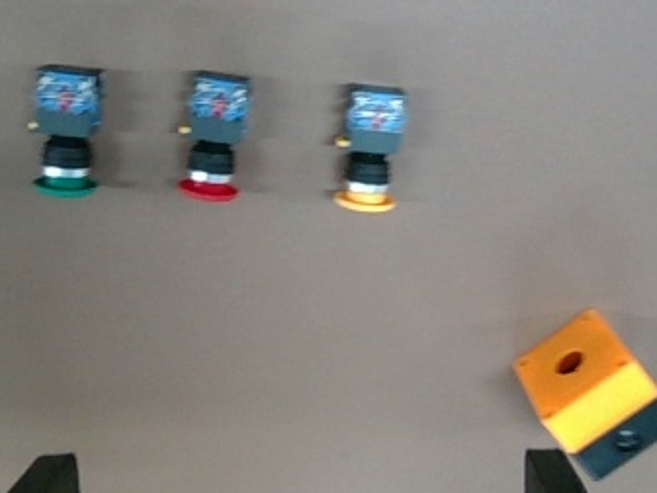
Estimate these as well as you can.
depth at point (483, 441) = 0.589 meters
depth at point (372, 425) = 0.579 meters
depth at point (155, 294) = 0.530 meters
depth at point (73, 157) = 0.465 meters
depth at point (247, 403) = 0.567 meters
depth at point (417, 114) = 0.487 meters
